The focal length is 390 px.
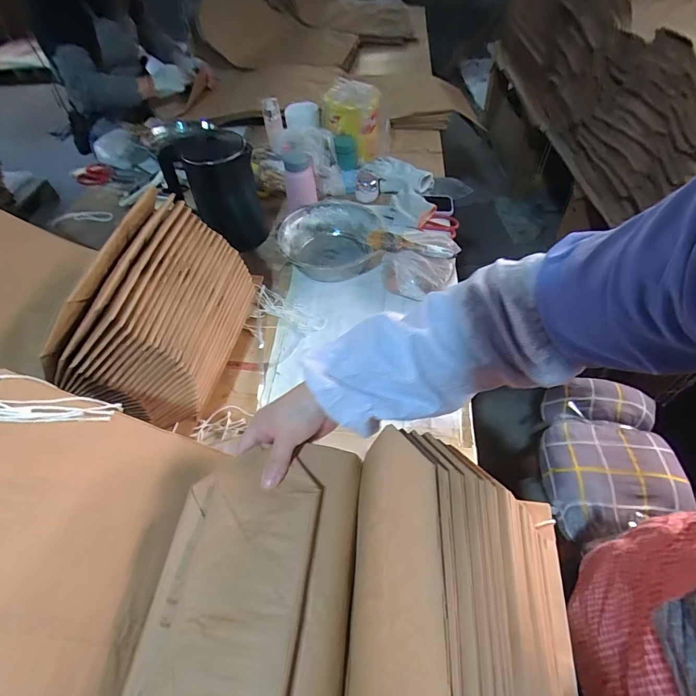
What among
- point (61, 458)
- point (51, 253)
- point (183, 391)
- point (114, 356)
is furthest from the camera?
point (51, 253)

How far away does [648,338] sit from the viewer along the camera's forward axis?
9.94 inches

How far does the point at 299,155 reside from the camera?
0.931 metres

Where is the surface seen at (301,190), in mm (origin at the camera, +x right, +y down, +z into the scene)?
(-116, -396, 982)

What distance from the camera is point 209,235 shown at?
69.3 cm

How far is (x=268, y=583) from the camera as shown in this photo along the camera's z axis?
12.96 inches

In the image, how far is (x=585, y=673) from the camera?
1.604 ft

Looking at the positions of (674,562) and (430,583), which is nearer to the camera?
(430,583)

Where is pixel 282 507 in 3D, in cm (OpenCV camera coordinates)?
(-6.2, 15.0, 36.7)

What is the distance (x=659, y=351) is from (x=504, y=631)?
0.717 feet

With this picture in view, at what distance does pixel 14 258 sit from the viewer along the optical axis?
772mm

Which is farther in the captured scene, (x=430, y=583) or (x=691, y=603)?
(x=691, y=603)

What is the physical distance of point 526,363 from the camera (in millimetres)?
333

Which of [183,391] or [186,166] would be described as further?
[186,166]

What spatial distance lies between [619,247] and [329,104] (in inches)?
41.93

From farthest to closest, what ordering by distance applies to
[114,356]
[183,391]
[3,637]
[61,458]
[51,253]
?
[51,253]
[183,391]
[114,356]
[61,458]
[3,637]

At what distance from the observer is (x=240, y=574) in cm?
33.5

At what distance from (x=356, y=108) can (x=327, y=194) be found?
0.260m

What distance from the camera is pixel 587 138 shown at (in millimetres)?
1251

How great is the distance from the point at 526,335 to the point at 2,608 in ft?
1.592

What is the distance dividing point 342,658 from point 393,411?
20.9cm

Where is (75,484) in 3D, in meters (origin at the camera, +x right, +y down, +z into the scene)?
(-0.265, 0.133, 0.380)

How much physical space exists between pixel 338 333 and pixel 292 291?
15.6 centimetres
